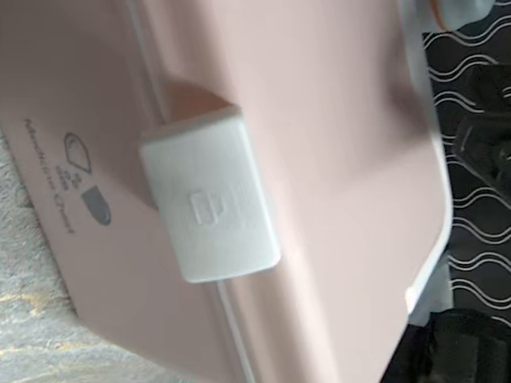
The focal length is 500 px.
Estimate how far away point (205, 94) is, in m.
0.15
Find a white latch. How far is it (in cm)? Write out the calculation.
Location: (202, 172)
Opposite edges: (186, 119), (234, 277)
Size in the image = √((234 - 186)² + (277 - 119)²) = 165 px
True size ≈ 4.9 cm
Distance from the camera = focal length · true size / size in the image = 500 · 4.9 / 165 = 14.8 cm
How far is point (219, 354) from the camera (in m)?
0.19
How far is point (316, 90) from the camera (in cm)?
17.3
